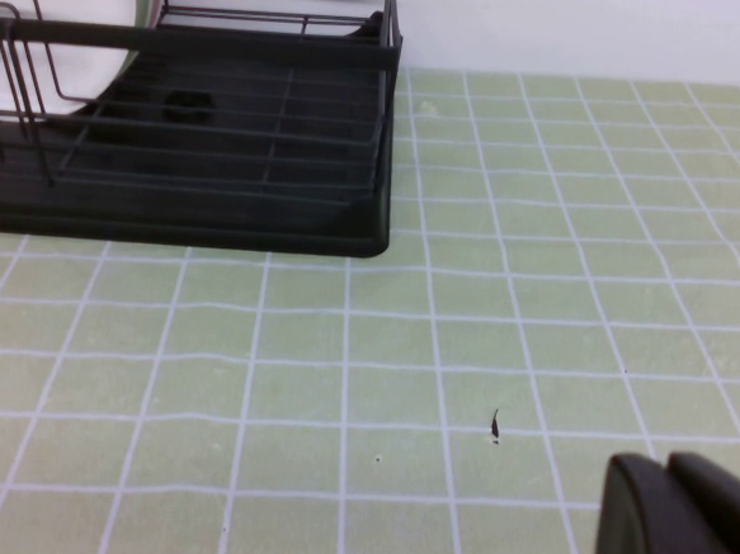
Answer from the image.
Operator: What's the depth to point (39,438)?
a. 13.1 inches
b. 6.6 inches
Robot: a
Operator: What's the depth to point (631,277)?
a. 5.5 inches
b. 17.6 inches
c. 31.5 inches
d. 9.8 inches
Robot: b
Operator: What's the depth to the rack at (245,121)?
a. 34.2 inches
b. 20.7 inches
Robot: b
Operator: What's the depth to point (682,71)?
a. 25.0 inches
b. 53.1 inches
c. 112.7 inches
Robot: a
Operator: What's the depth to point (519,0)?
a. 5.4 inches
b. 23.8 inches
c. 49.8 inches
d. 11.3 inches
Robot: b
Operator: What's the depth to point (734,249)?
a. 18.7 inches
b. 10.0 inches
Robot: a
